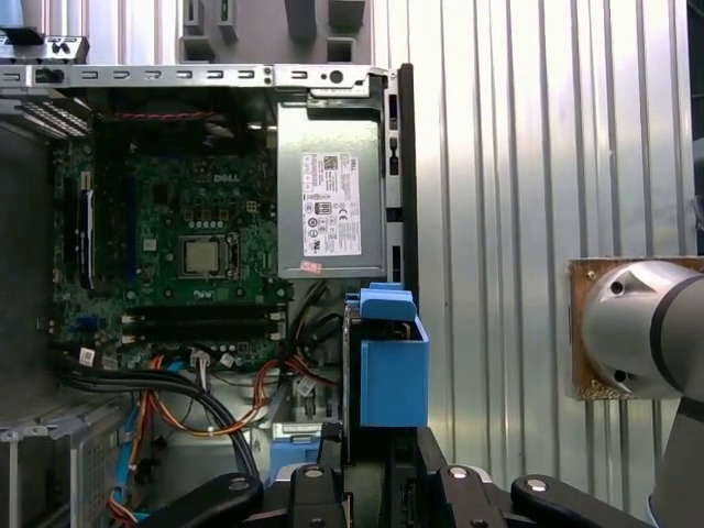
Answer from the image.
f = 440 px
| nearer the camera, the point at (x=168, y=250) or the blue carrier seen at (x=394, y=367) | the blue carrier seen at (x=394, y=367) |
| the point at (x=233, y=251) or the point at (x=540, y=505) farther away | the point at (x=233, y=251) |
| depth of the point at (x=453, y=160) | 491 mm |
